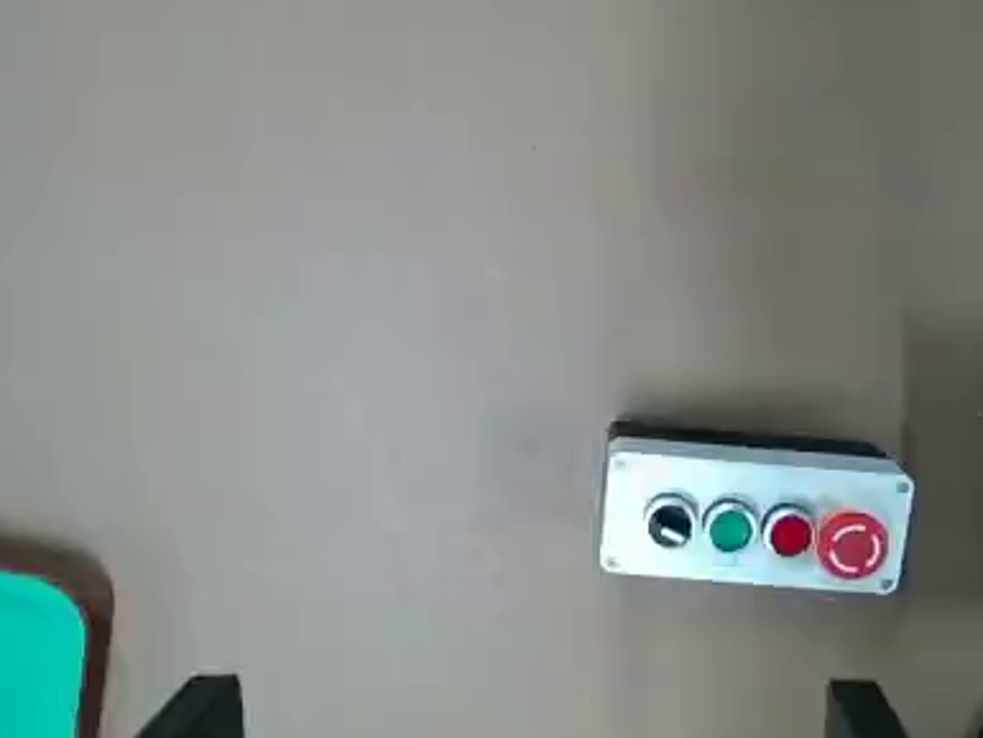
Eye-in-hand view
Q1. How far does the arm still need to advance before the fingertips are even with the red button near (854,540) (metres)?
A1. ~0.374 metres

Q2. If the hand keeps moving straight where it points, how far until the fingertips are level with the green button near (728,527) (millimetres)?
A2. ~382 millimetres

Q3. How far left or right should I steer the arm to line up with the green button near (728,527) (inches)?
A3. right: 3.0 inches

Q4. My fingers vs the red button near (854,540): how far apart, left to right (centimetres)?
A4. right: 14.3 centimetres

